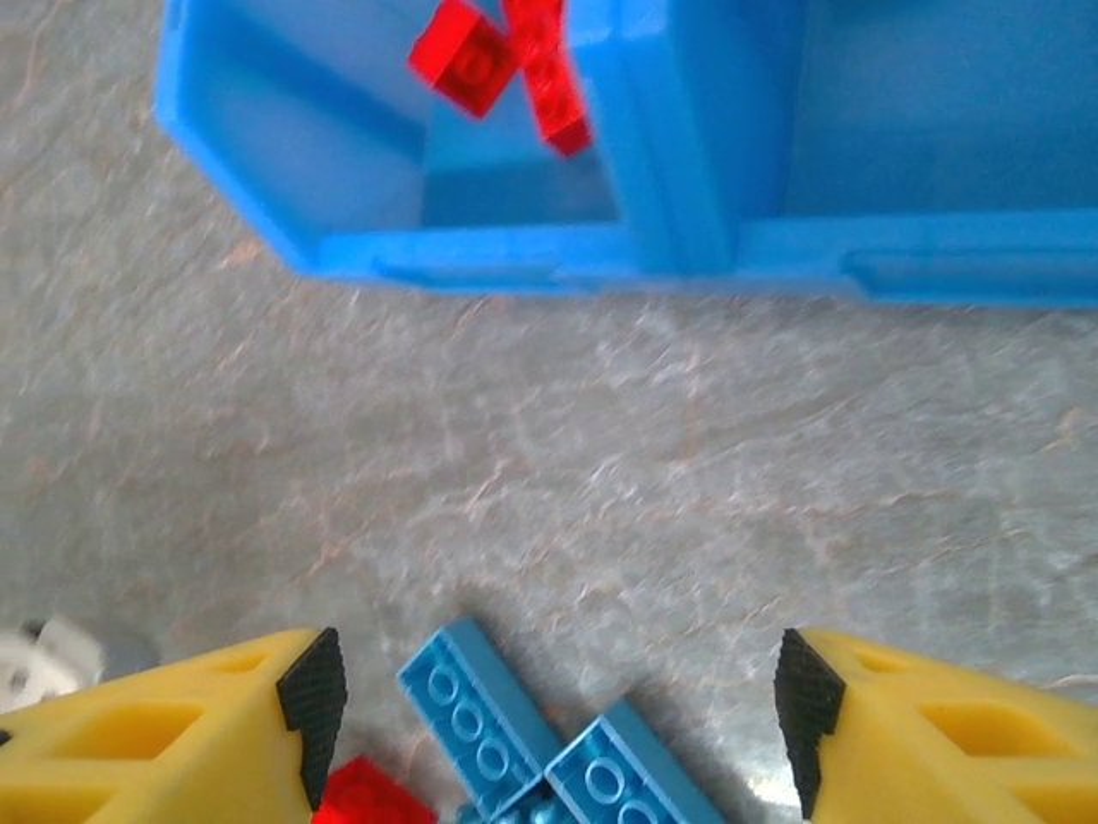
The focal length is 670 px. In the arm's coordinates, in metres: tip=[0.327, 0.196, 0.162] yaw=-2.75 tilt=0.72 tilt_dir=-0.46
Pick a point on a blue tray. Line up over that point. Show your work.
Blue tray: pixel (882, 150)
Spot straight below the gripper: (777, 538)
Offset right in the image ≈ 0.036 m
Offset up in the image ≈ 0.120 m
Image right, in the arm's axes = (cos(yaw), sin(yaw)) = (cos(-2.75), sin(-2.75)) = (-0.924, -0.382)
Image up, in the arm's axes = (-sin(yaw), cos(yaw)) = (0.382, -0.924)
Move = offset right × image right + offset up × image up = 0.036 × (-0.924, -0.382) + 0.120 × (0.382, -0.924) = (0.013, -0.125) m
Target = tip + move = (0.327, 0.196) + (0.013, -0.125) = (0.340, 0.071) m
Distance to move = √(0.013² + (-0.125)²) = 0.126 m
Lined up before the move (within 0.02 m)? 0.126 ≥ 0.02, so no
